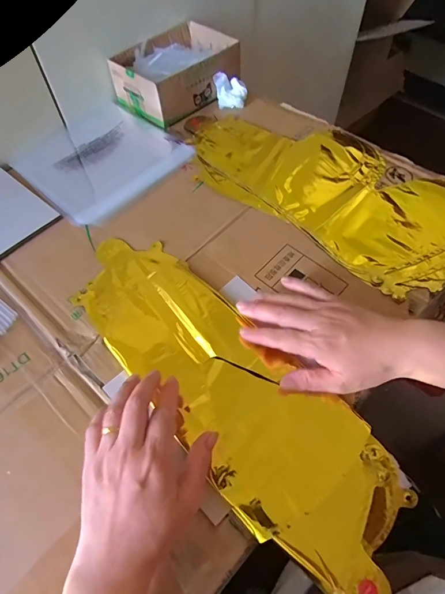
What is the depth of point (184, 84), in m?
0.592
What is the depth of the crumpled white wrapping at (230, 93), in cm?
60.4
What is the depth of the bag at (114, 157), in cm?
55.7
